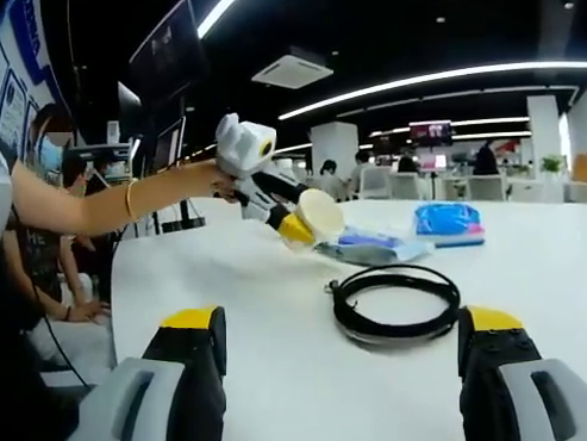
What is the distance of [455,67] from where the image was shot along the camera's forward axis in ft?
10.029

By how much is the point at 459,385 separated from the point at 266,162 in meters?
0.376

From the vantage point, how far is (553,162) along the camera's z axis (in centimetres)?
216.4

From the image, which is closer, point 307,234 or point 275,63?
point 307,234

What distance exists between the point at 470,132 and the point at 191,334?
6045mm

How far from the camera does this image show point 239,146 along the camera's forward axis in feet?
1.094

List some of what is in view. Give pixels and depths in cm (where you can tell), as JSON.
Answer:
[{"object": "blue plastic packets", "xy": [449, 219], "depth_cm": 39.1}, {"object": "coiled black cable", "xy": [397, 306]}]

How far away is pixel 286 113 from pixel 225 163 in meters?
5.394

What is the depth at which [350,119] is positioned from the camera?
530.6 centimetres

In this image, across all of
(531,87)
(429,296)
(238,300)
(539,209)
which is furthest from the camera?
(531,87)

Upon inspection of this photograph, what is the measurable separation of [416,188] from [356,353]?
284.2cm

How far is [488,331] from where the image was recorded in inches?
2.65

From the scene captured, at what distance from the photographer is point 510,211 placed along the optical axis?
0.589 metres

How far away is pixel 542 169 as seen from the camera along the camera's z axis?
2.374m

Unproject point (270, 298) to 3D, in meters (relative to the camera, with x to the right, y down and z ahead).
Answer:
(-0.029, 0.092, 0.291)

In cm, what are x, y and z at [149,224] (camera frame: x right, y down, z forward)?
(-112.5, 5.5, 173.6)

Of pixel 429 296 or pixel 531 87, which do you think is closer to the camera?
pixel 429 296

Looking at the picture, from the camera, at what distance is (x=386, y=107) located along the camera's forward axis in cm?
492.7
